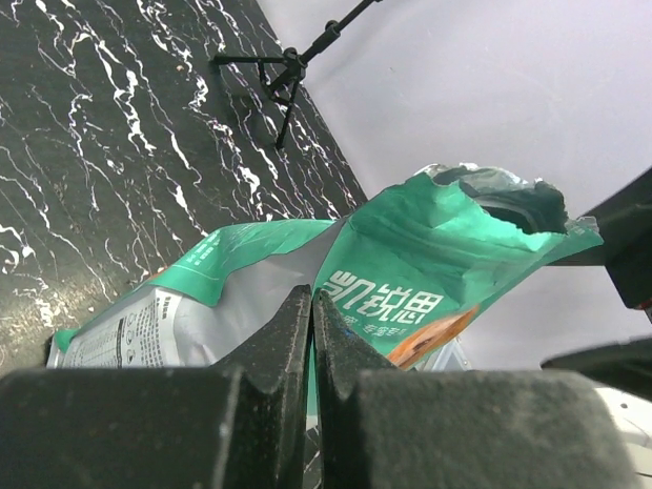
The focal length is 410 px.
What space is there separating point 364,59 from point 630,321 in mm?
634

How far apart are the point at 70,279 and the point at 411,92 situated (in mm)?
588

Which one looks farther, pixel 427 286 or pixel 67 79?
pixel 67 79

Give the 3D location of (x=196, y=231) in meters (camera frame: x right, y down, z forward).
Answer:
(-0.156, -0.015, 0.492)

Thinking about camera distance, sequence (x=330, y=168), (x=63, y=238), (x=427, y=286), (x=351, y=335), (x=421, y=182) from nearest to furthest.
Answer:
(x=351, y=335)
(x=421, y=182)
(x=427, y=286)
(x=63, y=238)
(x=330, y=168)

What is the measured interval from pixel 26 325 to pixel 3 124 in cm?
19.2

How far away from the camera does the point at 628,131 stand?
57.5 centimetres

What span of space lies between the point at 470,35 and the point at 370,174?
28.7 cm

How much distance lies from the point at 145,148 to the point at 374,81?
17.07 inches

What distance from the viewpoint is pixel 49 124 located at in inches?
16.04

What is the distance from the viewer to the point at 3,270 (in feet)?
1.11

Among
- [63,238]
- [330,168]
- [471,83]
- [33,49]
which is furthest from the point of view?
[330,168]

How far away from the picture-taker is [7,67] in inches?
15.65

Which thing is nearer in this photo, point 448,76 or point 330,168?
point 448,76

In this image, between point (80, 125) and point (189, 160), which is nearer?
point (80, 125)

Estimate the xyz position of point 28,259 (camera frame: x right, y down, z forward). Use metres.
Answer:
(-0.263, 0.013, 0.354)

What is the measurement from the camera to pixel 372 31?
0.71 m

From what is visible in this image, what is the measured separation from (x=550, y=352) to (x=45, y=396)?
2.924 feet

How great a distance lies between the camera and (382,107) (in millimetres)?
748

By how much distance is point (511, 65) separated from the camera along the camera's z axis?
2.026ft

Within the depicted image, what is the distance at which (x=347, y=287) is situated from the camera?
0.17 m

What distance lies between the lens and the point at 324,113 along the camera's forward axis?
79.6cm

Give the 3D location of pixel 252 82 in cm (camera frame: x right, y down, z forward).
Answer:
(-11.9, -26.5, 67.0)
